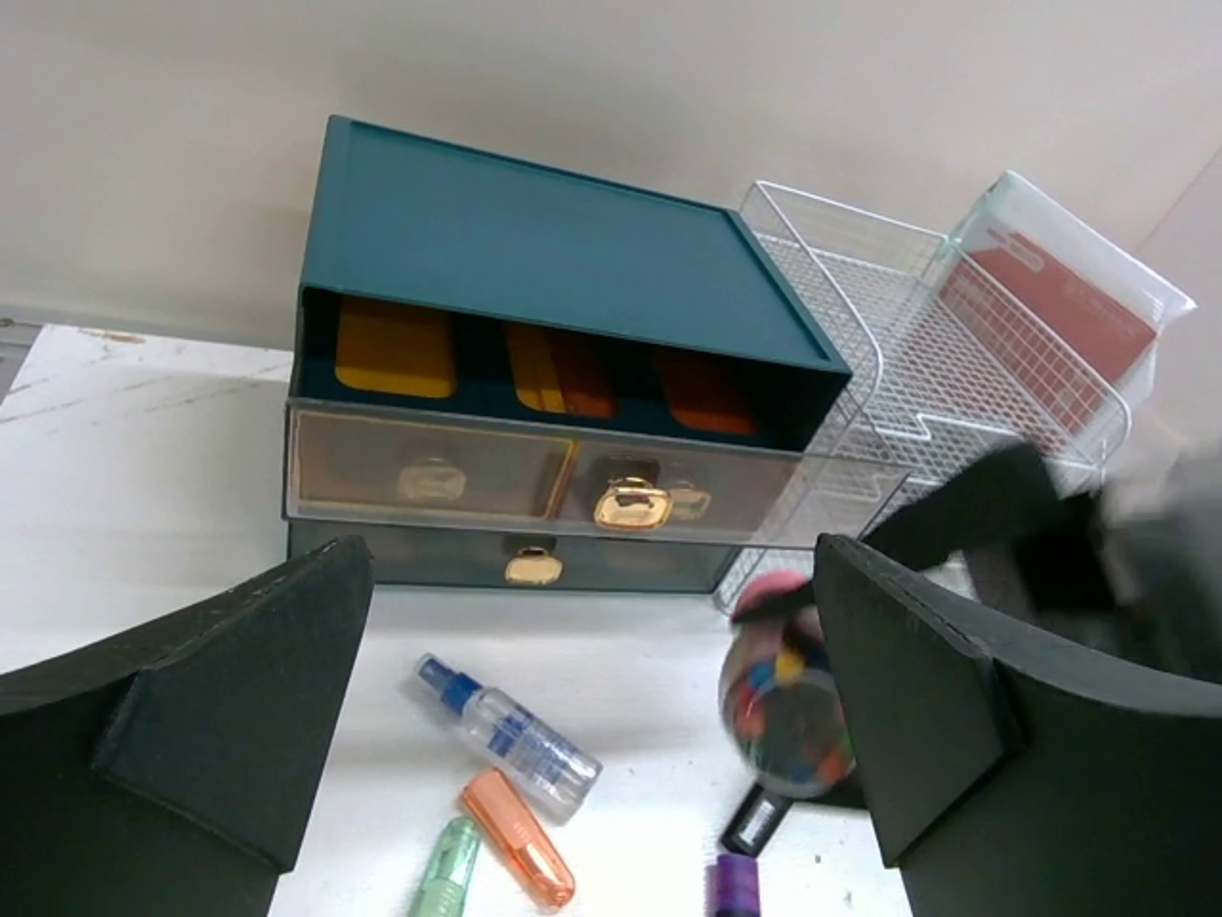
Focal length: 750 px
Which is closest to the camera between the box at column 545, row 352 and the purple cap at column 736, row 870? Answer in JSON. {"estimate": "purple cap"}
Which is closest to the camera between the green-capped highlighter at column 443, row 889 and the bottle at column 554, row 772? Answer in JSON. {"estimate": "green-capped highlighter"}
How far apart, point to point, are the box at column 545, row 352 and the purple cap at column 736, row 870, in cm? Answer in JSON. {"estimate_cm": 34.8}
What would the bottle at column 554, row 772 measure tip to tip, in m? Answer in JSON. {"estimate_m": 0.129}
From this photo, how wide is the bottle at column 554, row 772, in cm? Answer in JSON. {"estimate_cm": 3.6}
